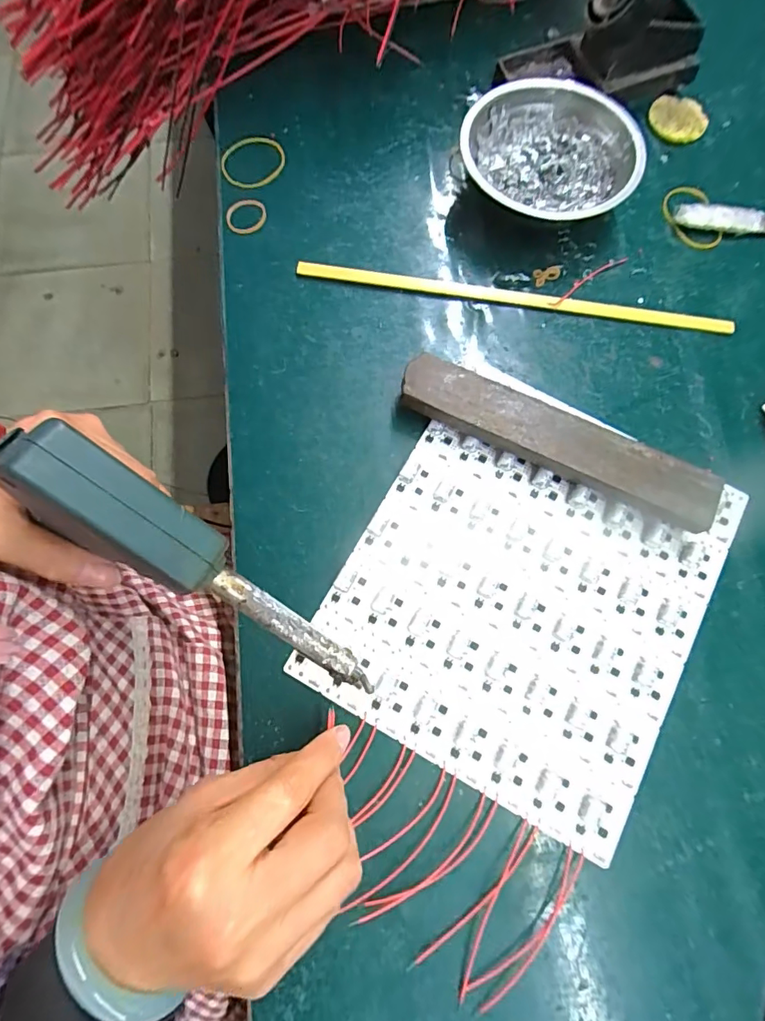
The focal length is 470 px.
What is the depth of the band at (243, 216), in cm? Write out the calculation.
Endpoints: (224, 217), (267, 217)
Actual size ≈ 3.3 cm
Apparent size = 267 - 224 = 43 px
Distance from the camera = focal length · actual size / apparent size = 470 · 3.3 / 43 = 36.1 cm
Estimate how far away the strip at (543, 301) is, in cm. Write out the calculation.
Endpoints: (295, 269), (736, 329)
Actual size ≈ 32.5 cm
Apparent size = √((736 - 295)² + (329 - 269)²) = 445 px
Distance from the camera = focal length · actual size / apparent size = 470 · 32.5 / 445 = 34.3 cm
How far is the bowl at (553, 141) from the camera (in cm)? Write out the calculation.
Endpoints: (458, 147), (646, 147)
Actual size ≈ 14.0 cm
Apparent size = 646 - 458 = 188 px
Distance from the camera = focal length · actual size / apparent size = 470 · 14.0 / 188 = 35.0 cm
